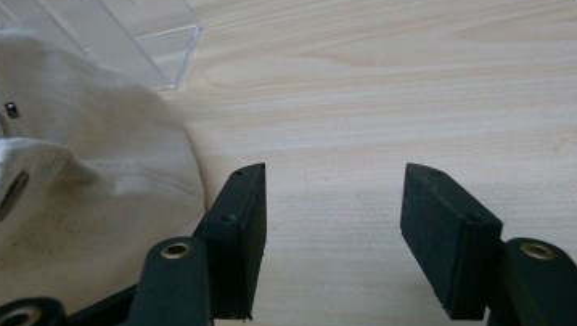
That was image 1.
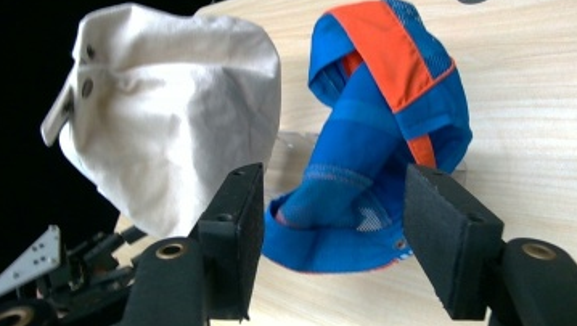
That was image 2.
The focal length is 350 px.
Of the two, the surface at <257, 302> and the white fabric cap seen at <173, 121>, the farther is the surface at <257, 302>.
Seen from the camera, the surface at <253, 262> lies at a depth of 8.8 centimeters.
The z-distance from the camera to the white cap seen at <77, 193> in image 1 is 9.9 centimeters.
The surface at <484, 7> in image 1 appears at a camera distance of 18.5 centimeters.
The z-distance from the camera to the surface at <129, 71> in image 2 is 25.8 centimeters.
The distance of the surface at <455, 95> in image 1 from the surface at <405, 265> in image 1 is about 8.5 centimeters.
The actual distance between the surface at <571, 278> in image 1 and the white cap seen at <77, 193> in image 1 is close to 11.5 centimeters.
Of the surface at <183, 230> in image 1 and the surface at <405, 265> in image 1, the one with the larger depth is the surface at <183, 230> in image 1.
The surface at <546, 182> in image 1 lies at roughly 12.8 centimeters from the camera.
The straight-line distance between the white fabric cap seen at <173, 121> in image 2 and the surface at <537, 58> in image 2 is 31.6 centimeters.
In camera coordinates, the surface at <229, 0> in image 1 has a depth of 27.5 centimeters.
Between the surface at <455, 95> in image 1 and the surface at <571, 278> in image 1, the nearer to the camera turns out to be the surface at <571, 278> in image 1.
